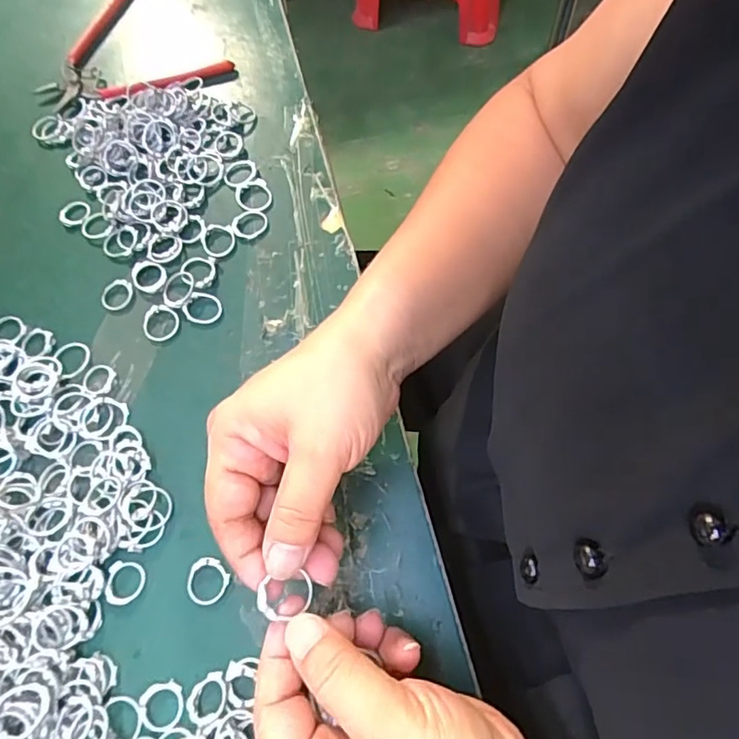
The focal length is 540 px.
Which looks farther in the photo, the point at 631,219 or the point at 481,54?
the point at 481,54

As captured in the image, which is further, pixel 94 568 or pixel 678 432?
pixel 94 568

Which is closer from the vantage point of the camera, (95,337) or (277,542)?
(277,542)

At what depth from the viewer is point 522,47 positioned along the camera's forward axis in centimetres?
136.3

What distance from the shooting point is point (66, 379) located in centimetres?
32.9

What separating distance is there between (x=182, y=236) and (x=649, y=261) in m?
0.290

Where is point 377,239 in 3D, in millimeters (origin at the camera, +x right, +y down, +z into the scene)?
(19, -297, 1193)

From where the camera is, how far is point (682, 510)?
0.522 feet

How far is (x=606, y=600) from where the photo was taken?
6.96 inches

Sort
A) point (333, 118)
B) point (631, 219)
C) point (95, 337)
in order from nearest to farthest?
1. point (631, 219)
2. point (95, 337)
3. point (333, 118)

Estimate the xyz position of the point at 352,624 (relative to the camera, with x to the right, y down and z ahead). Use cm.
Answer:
(-0.7, 10.4, 23.1)

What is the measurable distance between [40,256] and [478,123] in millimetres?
300

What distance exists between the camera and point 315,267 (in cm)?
34.4

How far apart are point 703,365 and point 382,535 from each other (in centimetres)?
18.4

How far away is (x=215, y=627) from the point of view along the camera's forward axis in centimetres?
28.1

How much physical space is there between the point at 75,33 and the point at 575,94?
1.343 feet

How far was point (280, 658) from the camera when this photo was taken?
0.713ft

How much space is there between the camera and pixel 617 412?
0.174 meters

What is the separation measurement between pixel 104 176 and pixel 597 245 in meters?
0.340

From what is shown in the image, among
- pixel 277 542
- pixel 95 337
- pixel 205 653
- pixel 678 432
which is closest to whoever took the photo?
pixel 678 432

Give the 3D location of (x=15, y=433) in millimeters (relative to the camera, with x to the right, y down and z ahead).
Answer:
(-200, 35, 316)

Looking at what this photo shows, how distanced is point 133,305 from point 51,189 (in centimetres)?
11.9

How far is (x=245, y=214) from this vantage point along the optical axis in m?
0.358
